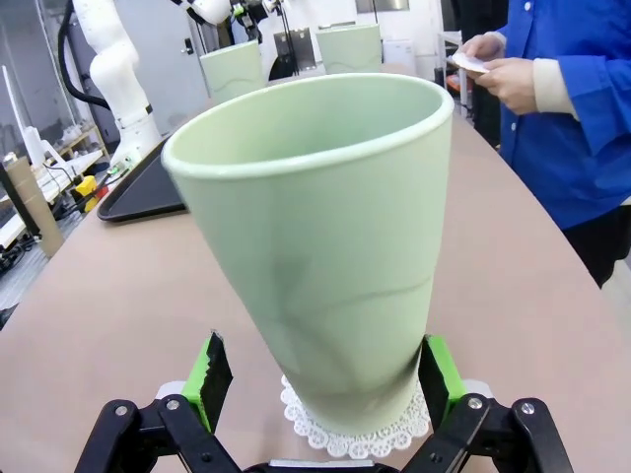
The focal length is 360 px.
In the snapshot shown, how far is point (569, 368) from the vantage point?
0.17m

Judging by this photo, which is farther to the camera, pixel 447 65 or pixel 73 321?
pixel 447 65

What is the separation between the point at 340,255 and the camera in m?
0.09

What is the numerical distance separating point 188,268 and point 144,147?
0.74 metres

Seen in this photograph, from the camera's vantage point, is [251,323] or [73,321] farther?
[73,321]

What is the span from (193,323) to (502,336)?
22.4cm

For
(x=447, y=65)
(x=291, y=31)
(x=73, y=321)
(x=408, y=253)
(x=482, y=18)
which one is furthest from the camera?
(x=291, y=31)

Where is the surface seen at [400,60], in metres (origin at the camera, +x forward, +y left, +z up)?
(3.723, -0.981, 2.173)

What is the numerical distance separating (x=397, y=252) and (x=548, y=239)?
0.24 m

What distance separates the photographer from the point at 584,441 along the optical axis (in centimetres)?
13.3

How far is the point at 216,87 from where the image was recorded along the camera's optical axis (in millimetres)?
454

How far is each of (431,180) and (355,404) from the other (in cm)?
10.4

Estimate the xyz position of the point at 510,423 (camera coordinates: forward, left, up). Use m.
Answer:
(0.085, -0.056, -0.051)

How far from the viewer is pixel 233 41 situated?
3391 millimetres

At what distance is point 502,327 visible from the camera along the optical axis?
20.9cm

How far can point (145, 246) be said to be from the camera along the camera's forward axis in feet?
1.21

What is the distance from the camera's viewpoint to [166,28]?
3.44 meters

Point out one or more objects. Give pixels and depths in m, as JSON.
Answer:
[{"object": "lacy coaster", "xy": [356, 448], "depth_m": 0.168}]
